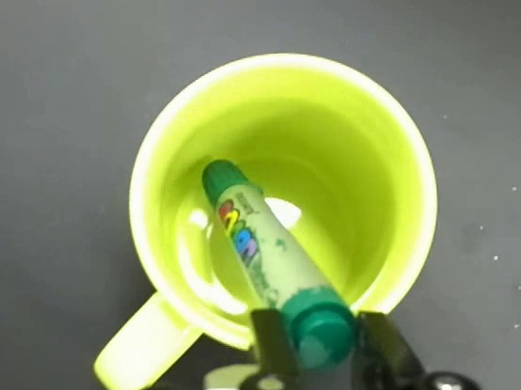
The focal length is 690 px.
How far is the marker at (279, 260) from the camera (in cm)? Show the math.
Real size ~ 1.8 cm
Edge pixels: (248, 278), (302, 247)
Size in the image = sqrt((302 - 248)**2 + (278 - 247)**2) = 62 px
Depth = focal length * real size / size in the image = 690 * 1.8 / 62 = 20.0 cm
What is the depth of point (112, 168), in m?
0.294
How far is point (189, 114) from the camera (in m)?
0.201
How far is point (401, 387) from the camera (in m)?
0.135
